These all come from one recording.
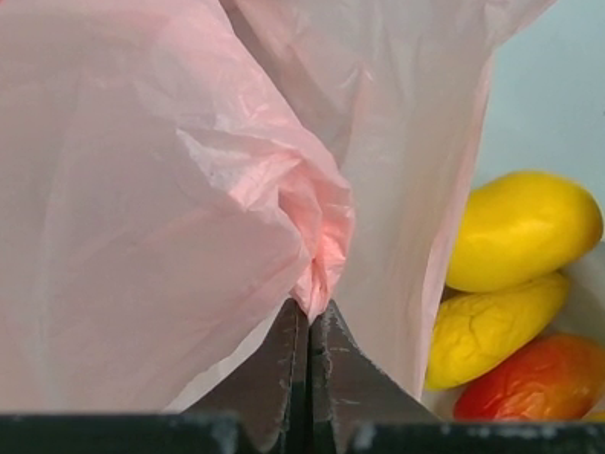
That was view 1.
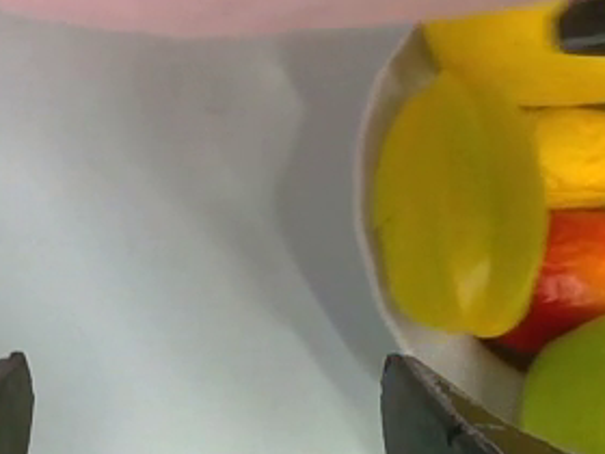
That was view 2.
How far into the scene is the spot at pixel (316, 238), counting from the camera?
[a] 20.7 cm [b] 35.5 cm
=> b
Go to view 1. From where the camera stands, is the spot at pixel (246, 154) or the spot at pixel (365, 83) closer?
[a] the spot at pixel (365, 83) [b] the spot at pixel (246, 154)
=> b
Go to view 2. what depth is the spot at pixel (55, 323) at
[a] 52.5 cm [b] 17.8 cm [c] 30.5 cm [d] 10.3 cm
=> c
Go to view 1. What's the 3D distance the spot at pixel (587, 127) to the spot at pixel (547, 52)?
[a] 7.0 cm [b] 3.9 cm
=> a
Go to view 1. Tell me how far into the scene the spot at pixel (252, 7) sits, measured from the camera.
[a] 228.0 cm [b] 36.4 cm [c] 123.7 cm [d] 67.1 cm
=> b
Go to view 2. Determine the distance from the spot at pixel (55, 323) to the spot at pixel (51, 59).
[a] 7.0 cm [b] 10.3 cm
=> b
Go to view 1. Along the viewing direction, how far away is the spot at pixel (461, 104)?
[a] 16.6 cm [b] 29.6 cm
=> b
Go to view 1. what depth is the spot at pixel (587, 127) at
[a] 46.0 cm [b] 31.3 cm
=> a
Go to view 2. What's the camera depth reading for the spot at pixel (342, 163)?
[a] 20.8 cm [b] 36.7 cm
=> b
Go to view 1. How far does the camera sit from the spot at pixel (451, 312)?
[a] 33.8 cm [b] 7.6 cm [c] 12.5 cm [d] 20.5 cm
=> a
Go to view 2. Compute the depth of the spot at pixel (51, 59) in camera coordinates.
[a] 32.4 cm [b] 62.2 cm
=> a
